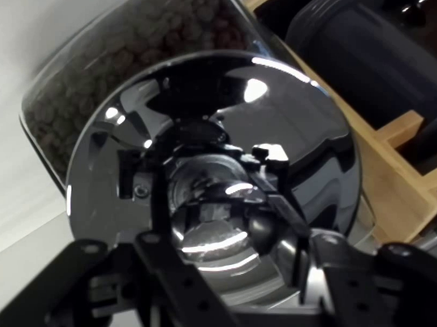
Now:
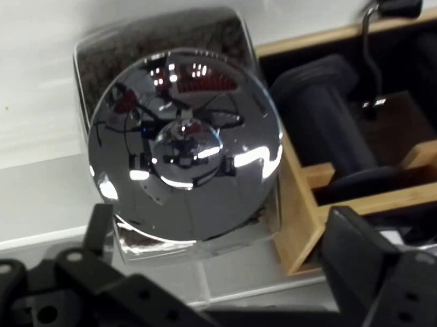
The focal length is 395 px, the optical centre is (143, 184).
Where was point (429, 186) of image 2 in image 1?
out of view
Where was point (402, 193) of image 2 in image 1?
out of view
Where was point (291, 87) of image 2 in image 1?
[311, 28]
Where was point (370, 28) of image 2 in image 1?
out of view
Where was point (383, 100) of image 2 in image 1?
out of view
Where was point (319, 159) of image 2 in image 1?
[385, 105]
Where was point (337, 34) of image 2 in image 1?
out of view
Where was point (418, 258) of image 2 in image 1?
on the gripper
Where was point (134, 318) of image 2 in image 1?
on the gripper
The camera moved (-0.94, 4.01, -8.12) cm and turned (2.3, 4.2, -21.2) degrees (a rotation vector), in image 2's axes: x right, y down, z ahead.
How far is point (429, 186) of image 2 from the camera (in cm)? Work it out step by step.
Same point in image 1: out of view, so can't triangulate
Depth ≈ 30.9 cm
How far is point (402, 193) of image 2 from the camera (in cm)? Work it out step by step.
Same point in image 1: out of view, so can't triangulate
Depth ≈ 30.9 cm
